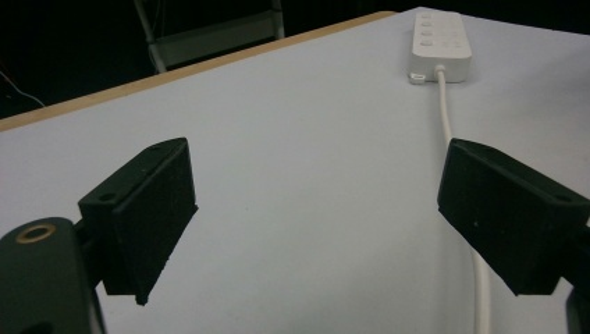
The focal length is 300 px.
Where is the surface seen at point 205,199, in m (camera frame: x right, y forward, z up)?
(-0.074, 0.250, -0.027)

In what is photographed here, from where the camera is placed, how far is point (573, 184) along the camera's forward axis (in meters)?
0.228

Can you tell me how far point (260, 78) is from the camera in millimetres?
428

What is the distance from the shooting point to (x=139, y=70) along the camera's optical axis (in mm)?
1698

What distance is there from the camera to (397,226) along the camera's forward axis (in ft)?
0.700

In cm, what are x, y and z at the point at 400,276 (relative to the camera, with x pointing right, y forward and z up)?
(6.4, 18.4, -6.7)

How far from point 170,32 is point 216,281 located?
6.107 ft

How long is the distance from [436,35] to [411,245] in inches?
13.41

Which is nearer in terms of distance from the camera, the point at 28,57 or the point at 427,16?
the point at 427,16

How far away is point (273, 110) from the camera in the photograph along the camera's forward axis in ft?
1.167

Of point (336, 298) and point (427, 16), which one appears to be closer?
point (336, 298)

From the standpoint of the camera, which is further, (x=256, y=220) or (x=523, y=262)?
(x=256, y=220)

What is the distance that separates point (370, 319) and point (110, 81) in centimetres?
190.6

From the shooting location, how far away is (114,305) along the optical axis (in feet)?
0.605

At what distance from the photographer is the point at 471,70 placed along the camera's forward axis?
1.299 ft

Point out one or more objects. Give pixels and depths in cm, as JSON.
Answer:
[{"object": "strip", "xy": [440, 38], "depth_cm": 40.5}]

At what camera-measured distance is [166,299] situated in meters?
0.185

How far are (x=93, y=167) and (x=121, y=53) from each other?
5.338 feet
